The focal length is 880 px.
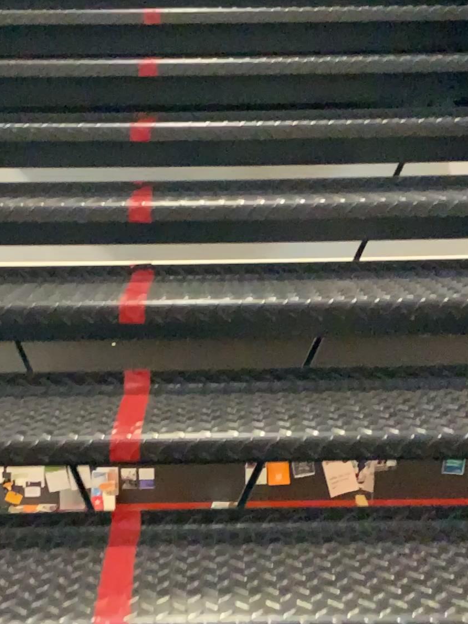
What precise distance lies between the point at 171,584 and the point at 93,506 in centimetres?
21

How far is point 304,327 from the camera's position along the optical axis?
69.4 inches

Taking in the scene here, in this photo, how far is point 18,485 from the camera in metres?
1.40

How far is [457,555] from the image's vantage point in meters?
1.35

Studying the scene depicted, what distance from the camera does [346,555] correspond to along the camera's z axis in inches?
53.2

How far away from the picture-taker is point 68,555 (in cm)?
136

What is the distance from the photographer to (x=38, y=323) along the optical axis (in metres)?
1.70

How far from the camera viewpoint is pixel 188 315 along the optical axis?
5.60ft

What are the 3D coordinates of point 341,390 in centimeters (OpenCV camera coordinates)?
(20, 15, 165)

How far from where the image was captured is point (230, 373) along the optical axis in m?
1.72

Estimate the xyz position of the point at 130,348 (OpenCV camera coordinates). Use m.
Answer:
(-0.21, 0.07, 1.75)

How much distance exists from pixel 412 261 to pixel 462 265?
4.3 inches

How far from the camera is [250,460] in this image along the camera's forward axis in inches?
56.6

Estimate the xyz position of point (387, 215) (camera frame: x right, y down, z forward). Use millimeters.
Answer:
(365, -228, 2129)

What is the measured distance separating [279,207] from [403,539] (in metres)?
0.99
